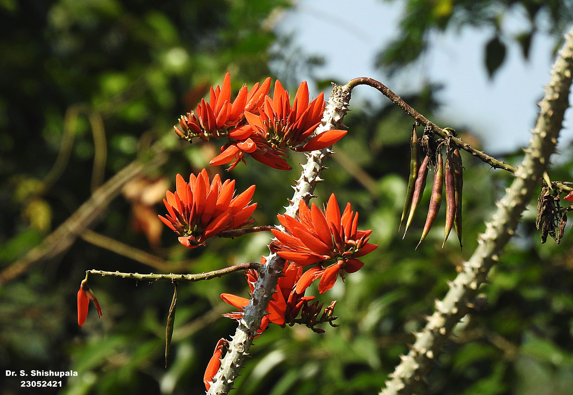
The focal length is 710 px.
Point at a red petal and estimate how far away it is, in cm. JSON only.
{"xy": [301, 257], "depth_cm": 59.3}
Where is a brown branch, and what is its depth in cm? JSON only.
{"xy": [180, 276], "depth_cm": 59.0}
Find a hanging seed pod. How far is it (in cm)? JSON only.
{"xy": [412, 175], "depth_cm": 61.2}
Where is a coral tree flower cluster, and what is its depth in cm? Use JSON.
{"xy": [258, 124], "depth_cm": 63.8}
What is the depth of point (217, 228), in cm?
63.6
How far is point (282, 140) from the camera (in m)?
0.633
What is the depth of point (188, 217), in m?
0.631
